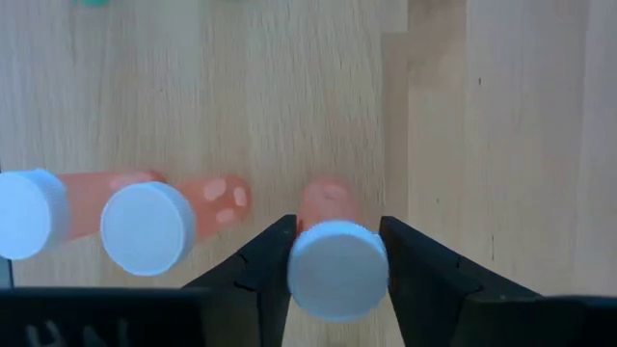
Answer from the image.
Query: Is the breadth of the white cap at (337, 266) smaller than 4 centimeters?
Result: yes
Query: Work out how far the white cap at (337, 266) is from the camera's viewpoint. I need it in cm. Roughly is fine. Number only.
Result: 8
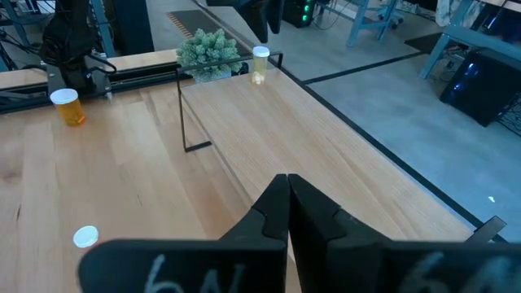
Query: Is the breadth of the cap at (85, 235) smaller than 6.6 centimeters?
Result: yes
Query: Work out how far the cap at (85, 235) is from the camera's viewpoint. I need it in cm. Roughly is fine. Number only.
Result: 33
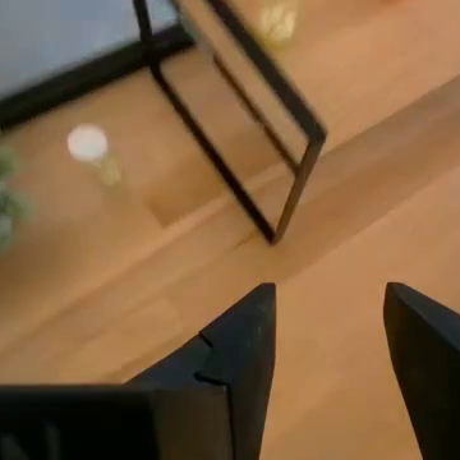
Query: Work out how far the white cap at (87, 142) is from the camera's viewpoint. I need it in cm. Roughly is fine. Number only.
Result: 30
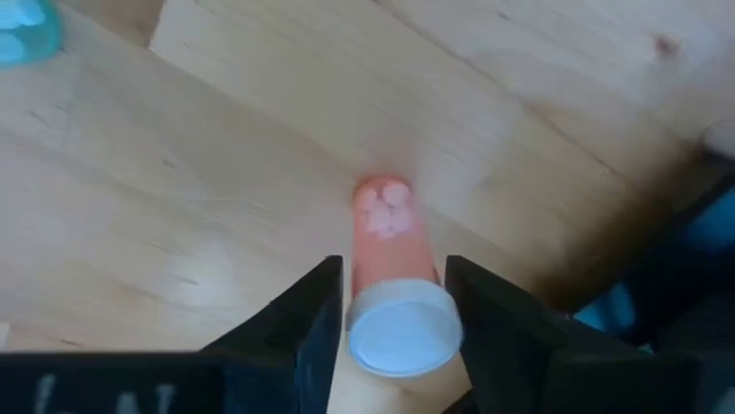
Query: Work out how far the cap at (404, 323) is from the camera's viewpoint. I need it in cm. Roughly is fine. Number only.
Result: 8
